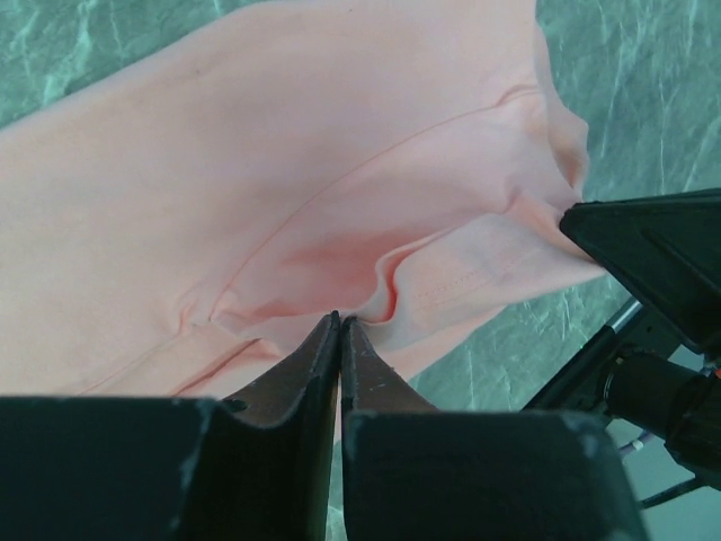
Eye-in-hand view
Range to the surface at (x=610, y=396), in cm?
38.2
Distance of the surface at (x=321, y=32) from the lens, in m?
0.228
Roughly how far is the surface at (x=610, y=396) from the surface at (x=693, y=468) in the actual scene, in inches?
3.2
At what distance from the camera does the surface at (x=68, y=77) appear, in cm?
18.5
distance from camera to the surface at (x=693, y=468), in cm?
30.9
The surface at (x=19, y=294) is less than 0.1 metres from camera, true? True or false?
false
